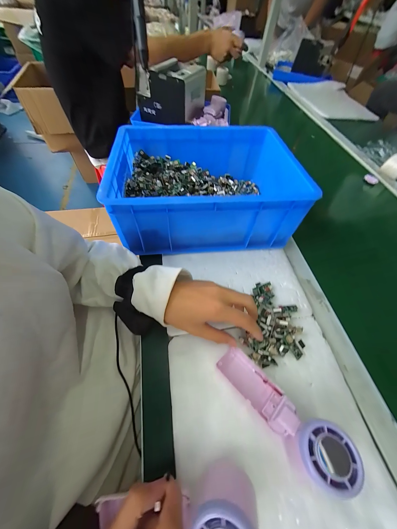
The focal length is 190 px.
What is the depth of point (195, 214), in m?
0.332
